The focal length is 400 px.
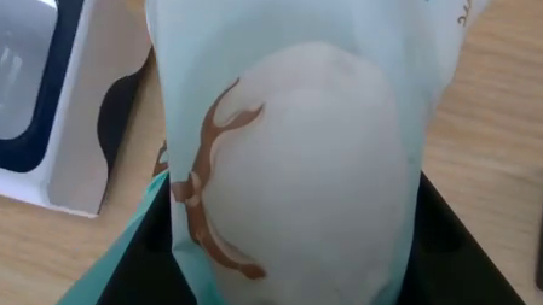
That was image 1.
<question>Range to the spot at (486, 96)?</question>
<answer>approximately 20.6 centimeters</answer>
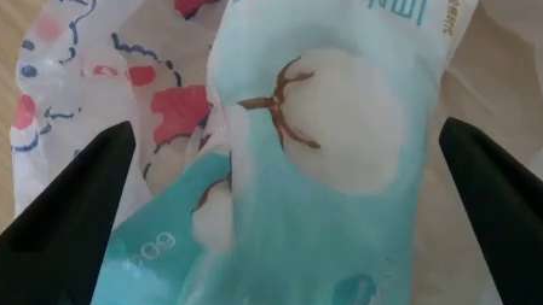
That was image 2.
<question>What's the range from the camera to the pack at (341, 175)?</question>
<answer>approximately 11.2 centimeters</answer>
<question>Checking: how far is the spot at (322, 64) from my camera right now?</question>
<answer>approximately 12.0 centimeters</answer>
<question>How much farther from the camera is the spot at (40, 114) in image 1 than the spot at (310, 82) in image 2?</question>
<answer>5.0 centimeters</answer>
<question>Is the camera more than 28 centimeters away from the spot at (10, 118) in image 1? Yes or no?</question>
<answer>no</answer>
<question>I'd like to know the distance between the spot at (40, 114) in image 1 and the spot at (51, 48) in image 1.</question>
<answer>approximately 2.9 centimeters</answer>
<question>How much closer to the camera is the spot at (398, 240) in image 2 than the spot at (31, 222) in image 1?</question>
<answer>10.2 centimeters</answer>
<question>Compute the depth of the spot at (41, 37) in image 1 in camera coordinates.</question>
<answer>approximately 17.1 centimeters</answer>
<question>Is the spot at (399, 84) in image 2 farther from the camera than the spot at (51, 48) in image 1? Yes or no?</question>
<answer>no</answer>
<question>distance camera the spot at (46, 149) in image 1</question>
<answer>approximately 16.6 centimeters</answer>
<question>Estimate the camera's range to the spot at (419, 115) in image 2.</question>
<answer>approximately 12.0 centimeters</answer>
